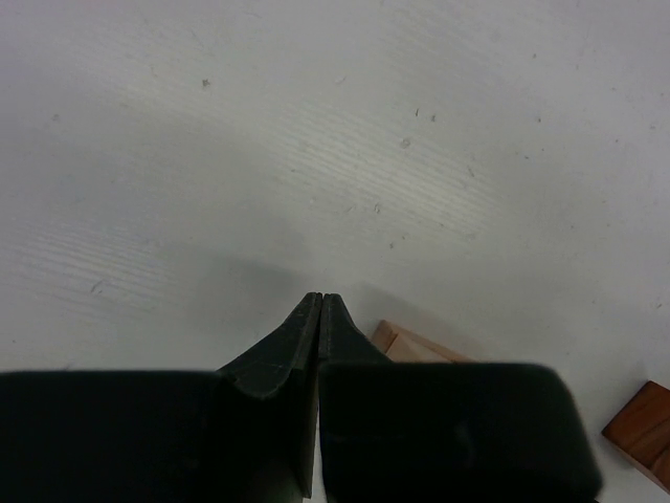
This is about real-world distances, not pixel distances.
The spot at (163, 222) and the spot at (612, 212) sit about 21.8 cm from each other.
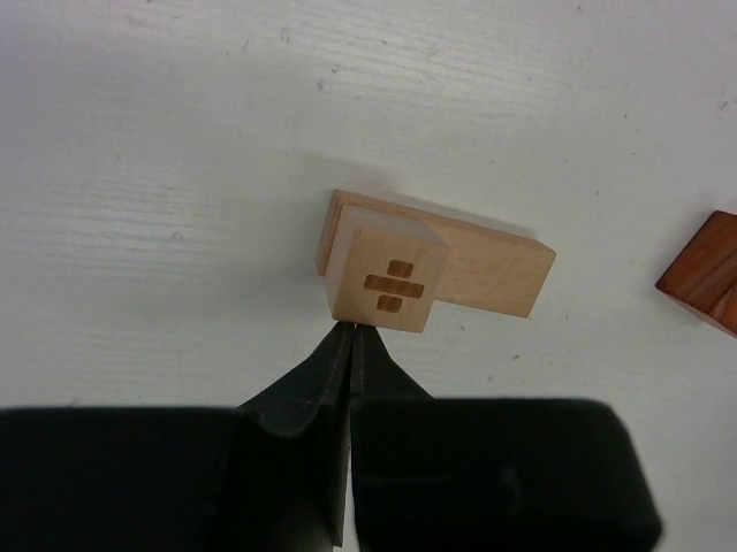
The spot at (441, 244) and the spot at (576, 106) sit about 8.8 cm from each other.
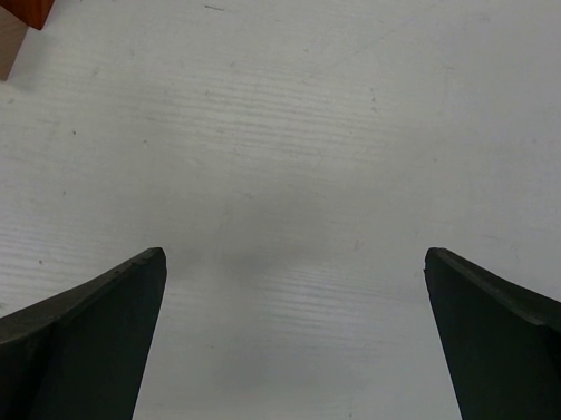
The spot at (492, 306) and the spot at (77, 110) sit about 19.8 cm from each other.
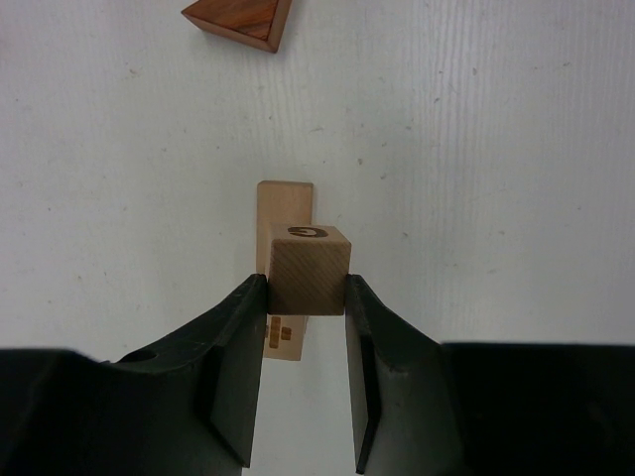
The spot at (345, 57) and the spot at (571, 209) sit about 15.7 cm from each other.
